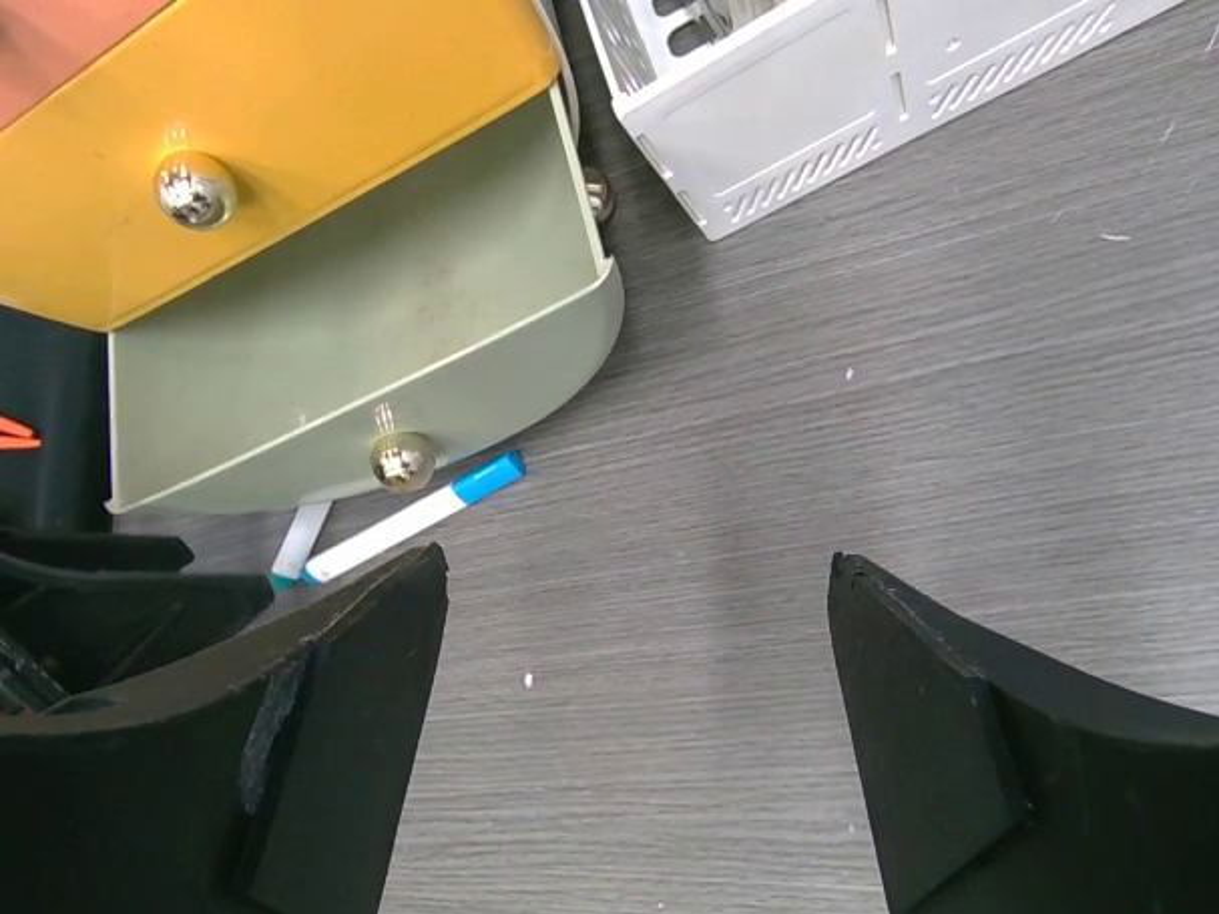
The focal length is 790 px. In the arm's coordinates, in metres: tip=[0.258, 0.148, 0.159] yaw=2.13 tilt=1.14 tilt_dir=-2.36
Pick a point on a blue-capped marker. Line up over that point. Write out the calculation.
Blue-capped marker: pixel (507, 471)
Going straight down, the gripper lands at: (814, 614)
Offset right in the picture ~ -0.123 m
Offset up in the picture ~ 0.059 m
Picture right, in the arm's axes = (cos(yaw), sin(yaw)) = (cos(2.13), sin(2.13)) = (-0.531, 0.848)
Picture up, in the arm's axes = (-sin(yaw), cos(yaw)) = (-0.848, -0.531)
Move = offset right * picture right + offset up * picture up = -0.123 * (-0.531, 0.848) + 0.059 * (-0.848, -0.531) = (0.015, -0.136) m
New position = tip + move = (0.258, 0.148) + (0.015, -0.136) = (0.273, 0.012) m
Length of the move = sqrt(0.015**2 + (-0.136)**2) = 0.137 m
Lined up already (within 0.02 m)? 0.137 >= 0.02, so no
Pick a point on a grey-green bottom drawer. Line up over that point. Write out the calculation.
Grey-green bottom drawer: pixel (452, 302)
Going straight down, the gripper lands at: (814, 614)
Offset right in the picture ~ -0.143 m
Offset up in the picture ~ 0.132 m
Picture right, in the arm's axes = (cos(yaw), sin(yaw)) = (cos(2.13), sin(2.13)) = (-0.531, 0.848)
Picture up, in the arm's axes = (-sin(yaw), cos(yaw)) = (-0.848, -0.531)
Move = offset right * picture right + offset up * picture up = -0.143 * (-0.531, 0.848) + 0.132 * (-0.848, -0.531) = (-0.036, -0.191) m
New position = tip + move = (0.258, 0.148) + (-0.036, -0.191) = (0.222, -0.043) m
Length of the move = sqrt((-0.036)**2 + (-0.191)**2) = 0.194 m
Lined up already (within 0.02 m)? 0.194 >= 0.02, so no
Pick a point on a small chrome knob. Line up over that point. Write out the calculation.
Small chrome knob: pixel (193, 185)
Going straight down, the gripper lands at: (814, 614)
Offset right in the picture ~ -0.146 m
Offset up in the picture ~ 0.120 m
Picture right, in the arm's axes = (cos(yaw), sin(yaw)) = (cos(2.13), sin(2.13)) = (-0.531, 0.848)
Picture up, in the arm's axes = (-sin(yaw), cos(yaw)) = (-0.848, -0.531)
Move = offset right * picture right + offset up * picture up = -0.146 * (-0.531, 0.848) + 0.120 * (-0.848, -0.531) = (-0.024, -0.188) m
New position = tip + move = (0.258, 0.148) + (-0.024, -0.188) = (0.234, -0.040) m
Length of the move = sqrt((-0.024)**2 + (-0.188)**2) = 0.190 m
Lined up already (within 0.02 m)? 0.190 >= 0.02, so no
